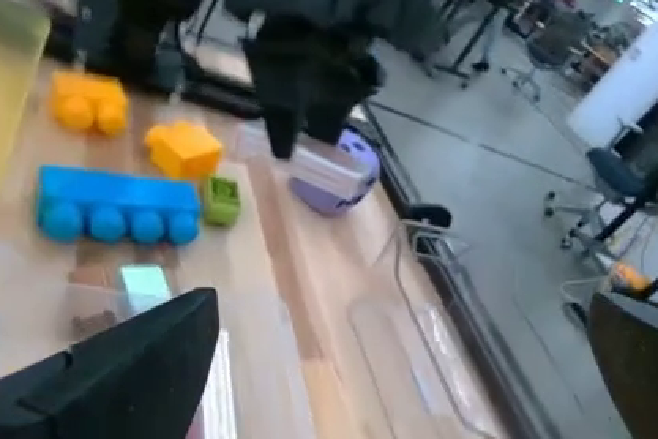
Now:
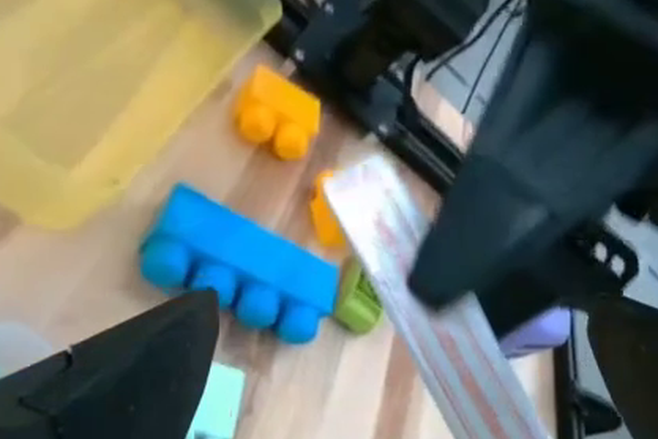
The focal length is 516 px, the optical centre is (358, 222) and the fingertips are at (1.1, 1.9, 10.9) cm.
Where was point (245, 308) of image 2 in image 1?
[138, 231]
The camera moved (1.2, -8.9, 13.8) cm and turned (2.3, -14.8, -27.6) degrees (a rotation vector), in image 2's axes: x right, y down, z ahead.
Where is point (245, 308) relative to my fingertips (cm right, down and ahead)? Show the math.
Match in image 1: (138, 231)
Lens distortion: small
With the camera's turn undone = (138, 231) rotated by (-2.3, 14.8, 27.6) degrees = (293, 184)
Disparity in y = 184 - 308 = -124 px
Pixels from centre = 184 - 222 = -38 px
Depth = (focal length × move down - pixels from centre × move ahead) / disparity = (516 × (-8.9) - (-38) × 13.8) / (-124) = (-4592.4 - (-524.4)) / (-124) = -4068 / (-124) = 32.8 cm
Right of the camera = (x - centre x) × depth / focal length = (245 - 358) × 32.8 / 516 = -7.2 cm
Down from the camera = (y - centre y) × depth / focal length = (308 - 222) × 32.8 / 516 = 5.5 cm
Offset = (right, down, depth) - fingertips = (-7.2, 5.5, 32.8) - (1.1, 1.9, 10.9) = (-8.3, 3.6, 21.9) cm
Between the fingers? no
